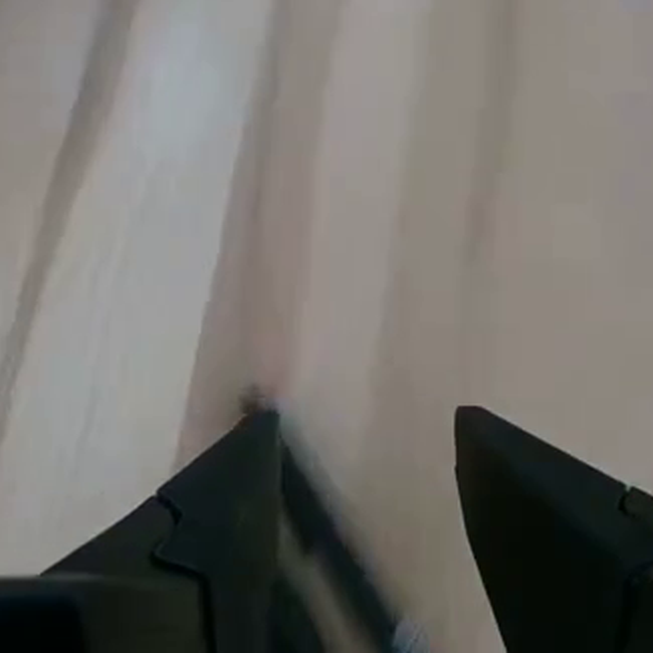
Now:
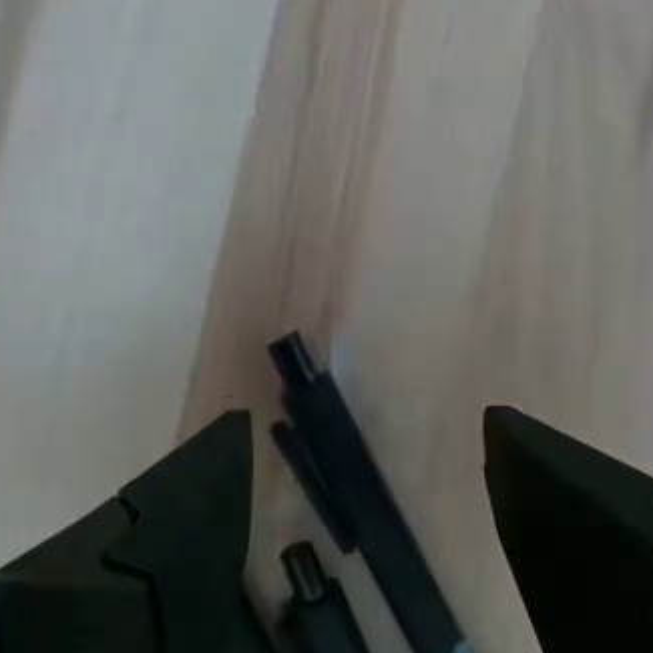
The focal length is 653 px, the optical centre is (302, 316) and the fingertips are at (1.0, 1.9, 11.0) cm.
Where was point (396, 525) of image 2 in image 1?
[339, 529]
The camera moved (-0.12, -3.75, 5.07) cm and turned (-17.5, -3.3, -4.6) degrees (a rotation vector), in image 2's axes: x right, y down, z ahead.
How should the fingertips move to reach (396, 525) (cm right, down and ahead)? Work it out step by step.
In image 1: (339, 529)
Lens distortion: small
Corrected for the turn = (339, 529) rotated by (17.5, 3.3, 4.6) degrees = (366, 327)
Shift in y = 327 - 525 = -198 px
Pixels from centre = 327 - 316 = 11 px
Depth = (focal length · move down - pixels from centre · move ahead) / shift = (653 · (-3.75) - 11 · 5.07) / (-198) = (-2448.75 - 55.77) / (-198) = -2504.52 / (-198) = 12.6 cm
Right of the camera = (x - centre x) · depth / focal length = (396 - 302) · 12.6 / 653 = 1.8 cm
Down from the camera = (y - centre y) · depth / focal length = (525 - 316) · 12.6 / 653 = 4.0 cm
From the fingertips = (right, down, depth) - fingertips = (1.8, 4.0, 12.6) - (1.0, 1.9, 11.0) = (0.8, 2.1, 1.6) cm
Between the fingers? no
